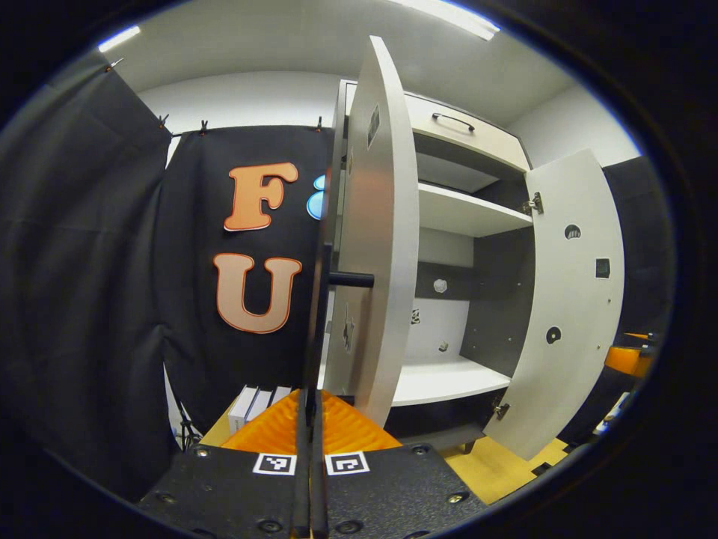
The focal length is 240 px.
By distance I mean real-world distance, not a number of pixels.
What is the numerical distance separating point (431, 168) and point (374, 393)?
0.605 meters

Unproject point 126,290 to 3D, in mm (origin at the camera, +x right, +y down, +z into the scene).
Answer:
(-803, 82, 536)

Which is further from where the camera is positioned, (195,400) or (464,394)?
(195,400)

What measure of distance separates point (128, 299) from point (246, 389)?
58.0 centimetres

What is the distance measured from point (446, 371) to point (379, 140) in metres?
0.615

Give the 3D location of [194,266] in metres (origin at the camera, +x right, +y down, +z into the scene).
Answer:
(-0.556, -0.012, 0.673)

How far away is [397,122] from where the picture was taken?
122mm

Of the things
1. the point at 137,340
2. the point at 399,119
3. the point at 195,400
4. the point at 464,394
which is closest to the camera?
the point at 399,119

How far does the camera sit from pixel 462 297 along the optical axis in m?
0.684

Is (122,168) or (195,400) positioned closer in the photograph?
(122,168)

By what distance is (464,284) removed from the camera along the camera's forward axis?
2.247ft

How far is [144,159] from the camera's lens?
1.884 feet

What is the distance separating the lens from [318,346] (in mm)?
123

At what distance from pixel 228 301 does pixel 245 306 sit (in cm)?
6.2

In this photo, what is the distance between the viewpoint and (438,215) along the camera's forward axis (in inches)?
20.80

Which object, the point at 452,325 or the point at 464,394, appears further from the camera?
the point at 452,325

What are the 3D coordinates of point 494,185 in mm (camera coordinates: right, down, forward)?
(404, -267, 570)

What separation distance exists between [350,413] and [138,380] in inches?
38.57

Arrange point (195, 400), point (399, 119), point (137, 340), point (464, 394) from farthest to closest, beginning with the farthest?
point (195, 400) > point (137, 340) > point (464, 394) > point (399, 119)

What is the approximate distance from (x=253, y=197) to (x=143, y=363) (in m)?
0.825

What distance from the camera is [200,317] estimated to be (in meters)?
0.678

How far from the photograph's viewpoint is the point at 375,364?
0.117m

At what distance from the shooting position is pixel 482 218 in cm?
48.5
